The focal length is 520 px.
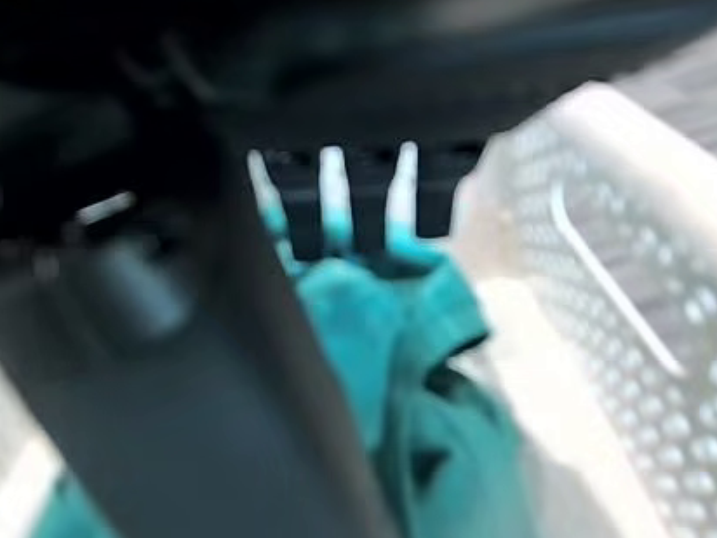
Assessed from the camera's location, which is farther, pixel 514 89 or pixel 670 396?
pixel 670 396

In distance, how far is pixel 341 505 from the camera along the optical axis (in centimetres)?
12.2

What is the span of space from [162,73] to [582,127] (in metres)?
0.17

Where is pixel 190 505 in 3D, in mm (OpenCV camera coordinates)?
(-35, 49, 114)

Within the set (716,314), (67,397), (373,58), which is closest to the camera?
(373,58)

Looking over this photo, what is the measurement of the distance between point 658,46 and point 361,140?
0.04 metres

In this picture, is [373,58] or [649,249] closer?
[373,58]

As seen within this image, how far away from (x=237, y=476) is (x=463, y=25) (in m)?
0.10

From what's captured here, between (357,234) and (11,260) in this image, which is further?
(357,234)

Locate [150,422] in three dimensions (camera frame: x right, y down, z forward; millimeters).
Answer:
(-41, 30, 107)

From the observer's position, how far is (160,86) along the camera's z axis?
69 mm

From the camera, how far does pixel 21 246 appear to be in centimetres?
7.0

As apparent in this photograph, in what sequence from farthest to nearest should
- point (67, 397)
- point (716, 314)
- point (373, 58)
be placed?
point (716, 314) → point (67, 397) → point (373, 58)

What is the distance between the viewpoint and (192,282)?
72 millimetres

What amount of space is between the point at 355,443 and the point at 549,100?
89 mm

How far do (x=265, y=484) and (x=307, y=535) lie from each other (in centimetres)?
1.7

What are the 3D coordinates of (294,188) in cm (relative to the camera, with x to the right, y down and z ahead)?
(-1.7, -2.2, 14.1)

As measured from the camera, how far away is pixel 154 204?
0.07 meters

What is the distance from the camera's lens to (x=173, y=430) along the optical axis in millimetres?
110

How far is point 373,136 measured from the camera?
75mm

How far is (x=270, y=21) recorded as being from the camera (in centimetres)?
6.8

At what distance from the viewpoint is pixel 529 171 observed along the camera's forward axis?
0.25m
